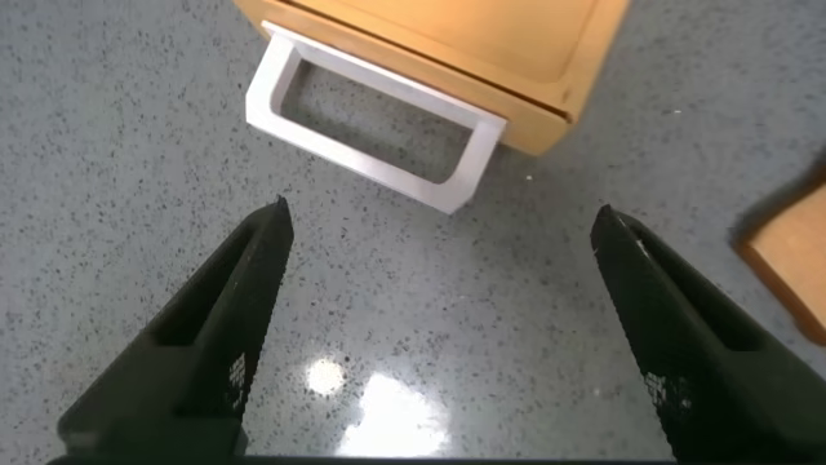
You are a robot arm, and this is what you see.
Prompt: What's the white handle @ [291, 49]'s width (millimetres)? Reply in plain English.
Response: Width-wise, the white handle @ [291, 49] comes in at 57 millimetres.

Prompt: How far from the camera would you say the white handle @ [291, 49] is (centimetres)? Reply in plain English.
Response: The white handle @ [291, 49] appears at a camera distance of 24.4 centimetres.

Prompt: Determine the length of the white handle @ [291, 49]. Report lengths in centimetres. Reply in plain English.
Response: Physically, the white handle @ [291, 49] is about 14.5 centimetres in length.

